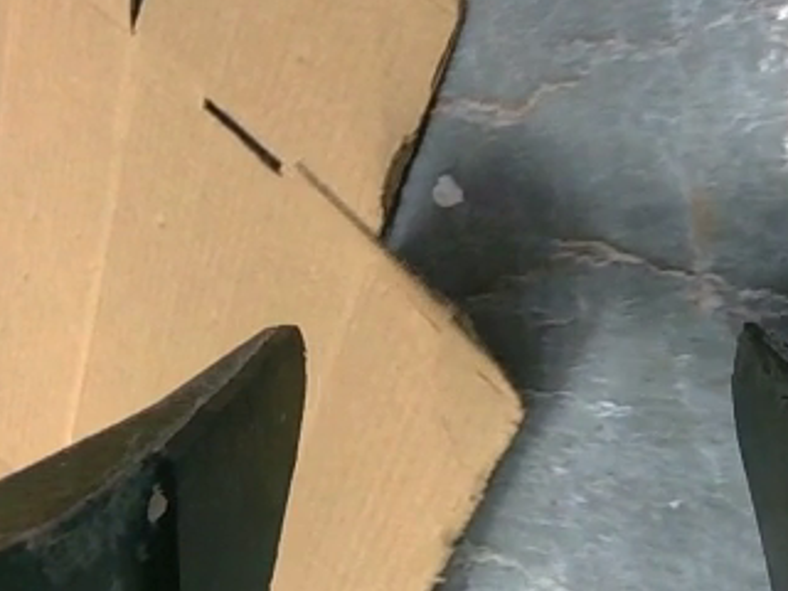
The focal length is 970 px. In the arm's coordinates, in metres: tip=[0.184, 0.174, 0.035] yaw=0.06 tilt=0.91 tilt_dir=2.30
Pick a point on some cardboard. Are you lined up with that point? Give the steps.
Cardboard: pixel (82, 185)
Going straight down, the gripper lands at: (606, 317)
Gap right in the image ~ -0.167 m
Gap up in the image ~ 0.009 m
Image right, in the arm's axes = (cos(yaw), sin(yaw)) = (cos(0.06), sin(0.06)) = (0.998, 0.060)
Image up, in the arm's axes = (-sin(yaw), cos(yaw)) = (-0.060, 0.998)
Move = gap right * image right + gap up * image up = -0.167 * (0.998, 0.060) + 0.009 * (-0.060, 0.998) = (-0.167, -0.001) m
Target = tip + move = (0.184, 0.174) + (-0.167, -0.001) = (0.017, 0.173) m
Length of the move = sqrt((-0.167)**2 + (-0.001)**2) = 0.167 m
Lined up (within 0.02 m)? 0.167 >= 0.02, so no
